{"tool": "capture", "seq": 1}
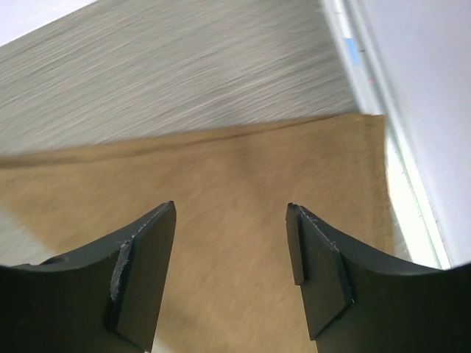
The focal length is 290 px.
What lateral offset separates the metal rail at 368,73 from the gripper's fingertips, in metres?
0.137 meters to the right

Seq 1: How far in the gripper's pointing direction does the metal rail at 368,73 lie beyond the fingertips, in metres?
0.187 meters

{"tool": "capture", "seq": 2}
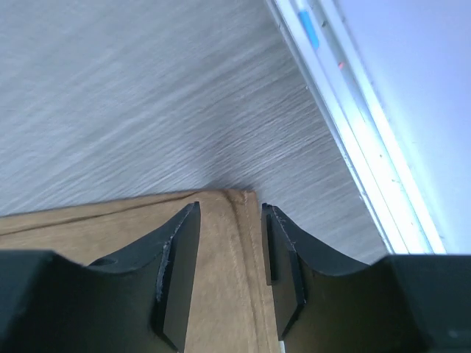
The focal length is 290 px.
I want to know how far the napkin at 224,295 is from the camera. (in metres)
0.235 meters

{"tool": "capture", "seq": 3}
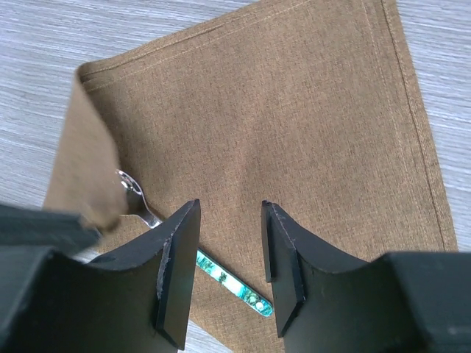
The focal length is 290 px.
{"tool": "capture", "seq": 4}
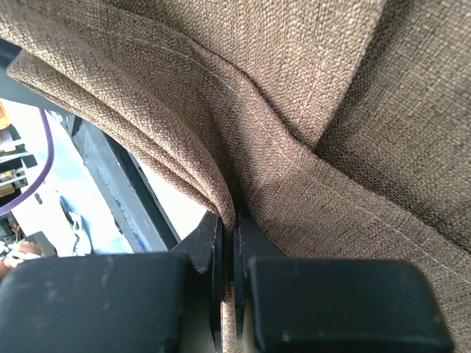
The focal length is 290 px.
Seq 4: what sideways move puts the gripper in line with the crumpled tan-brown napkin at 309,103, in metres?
0.024 meters to the right

